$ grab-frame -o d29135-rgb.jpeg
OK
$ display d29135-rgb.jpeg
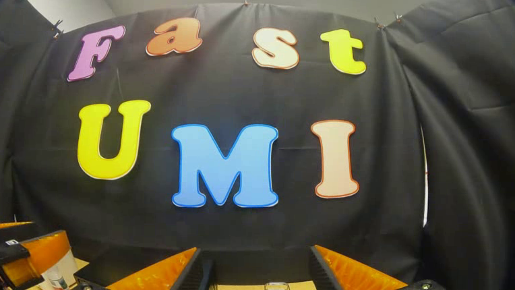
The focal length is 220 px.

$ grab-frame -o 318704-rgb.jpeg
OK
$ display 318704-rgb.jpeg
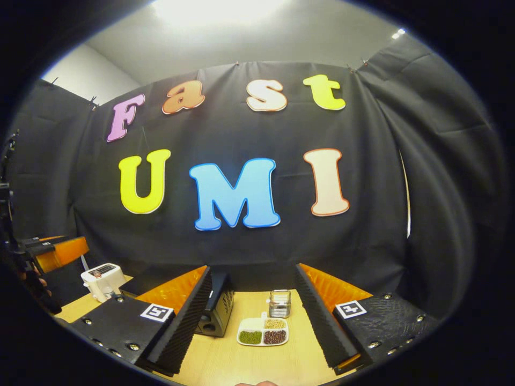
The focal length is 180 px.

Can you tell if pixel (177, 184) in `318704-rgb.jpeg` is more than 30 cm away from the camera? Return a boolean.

True

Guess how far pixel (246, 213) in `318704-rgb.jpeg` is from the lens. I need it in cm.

~63.4 cm

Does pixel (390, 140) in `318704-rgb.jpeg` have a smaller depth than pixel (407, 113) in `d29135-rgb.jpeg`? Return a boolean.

True

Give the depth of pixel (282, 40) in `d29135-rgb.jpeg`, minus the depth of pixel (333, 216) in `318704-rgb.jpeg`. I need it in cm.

11.5 cm

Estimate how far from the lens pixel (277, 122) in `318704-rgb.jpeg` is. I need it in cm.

~63.9 cm

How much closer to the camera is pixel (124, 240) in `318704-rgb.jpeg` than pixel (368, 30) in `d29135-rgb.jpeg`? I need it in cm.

18.9 cm

